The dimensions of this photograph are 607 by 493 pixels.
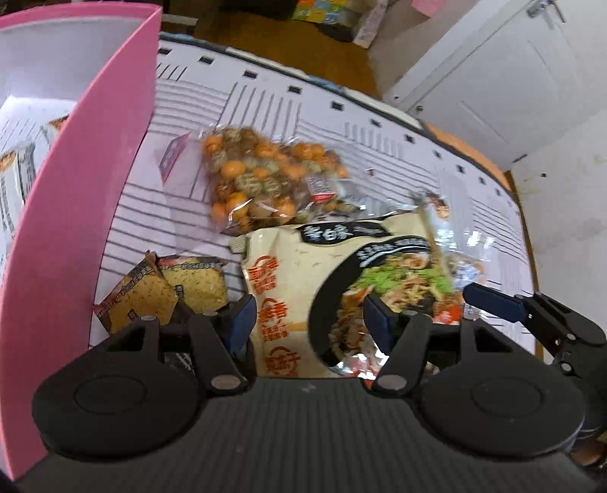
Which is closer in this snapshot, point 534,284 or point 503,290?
point 503,290

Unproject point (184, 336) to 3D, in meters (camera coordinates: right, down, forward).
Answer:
(-0.042, 0.034, 0.086)

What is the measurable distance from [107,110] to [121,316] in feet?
0.379

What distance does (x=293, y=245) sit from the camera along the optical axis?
187mm

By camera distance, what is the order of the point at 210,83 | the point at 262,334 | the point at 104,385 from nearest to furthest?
the point at 104,385, the point at 262,334, the point at 210,83

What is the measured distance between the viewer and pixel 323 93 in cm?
31.3

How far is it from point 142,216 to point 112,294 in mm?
65

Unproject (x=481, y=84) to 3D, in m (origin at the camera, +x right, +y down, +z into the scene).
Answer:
(0.767, -0.666, 0.945)

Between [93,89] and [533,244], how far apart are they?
71.24 inches

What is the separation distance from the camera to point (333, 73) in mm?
1095

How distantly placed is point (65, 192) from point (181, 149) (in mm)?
125

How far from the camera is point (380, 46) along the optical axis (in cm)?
119.7

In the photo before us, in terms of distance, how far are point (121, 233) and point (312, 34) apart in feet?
4.611

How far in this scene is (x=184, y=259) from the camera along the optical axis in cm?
17.4

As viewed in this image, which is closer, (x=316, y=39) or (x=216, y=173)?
(x=216, y=173)

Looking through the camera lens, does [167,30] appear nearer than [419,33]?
Yes

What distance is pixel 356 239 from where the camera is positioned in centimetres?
19.9

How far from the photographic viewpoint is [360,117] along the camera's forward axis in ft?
1.059

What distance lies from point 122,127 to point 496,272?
442mm

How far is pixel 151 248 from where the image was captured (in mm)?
176

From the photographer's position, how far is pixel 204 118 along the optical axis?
231mm

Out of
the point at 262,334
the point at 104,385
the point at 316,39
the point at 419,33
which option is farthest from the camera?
the point at 316,39

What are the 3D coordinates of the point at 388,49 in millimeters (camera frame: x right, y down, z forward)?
(400, -912, 1131)
